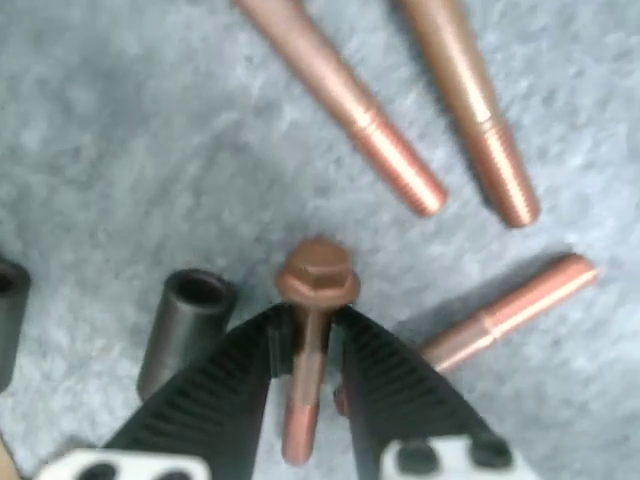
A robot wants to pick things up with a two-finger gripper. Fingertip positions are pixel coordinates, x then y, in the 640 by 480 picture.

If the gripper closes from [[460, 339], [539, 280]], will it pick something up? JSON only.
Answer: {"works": false, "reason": "too_narrow"}

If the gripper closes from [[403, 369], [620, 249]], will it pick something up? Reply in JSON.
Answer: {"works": true}

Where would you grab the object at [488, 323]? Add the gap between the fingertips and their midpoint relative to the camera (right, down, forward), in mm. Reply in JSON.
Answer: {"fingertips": [[400, 371], [620, 239]], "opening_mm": 68, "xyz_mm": [51, 19, 124]}

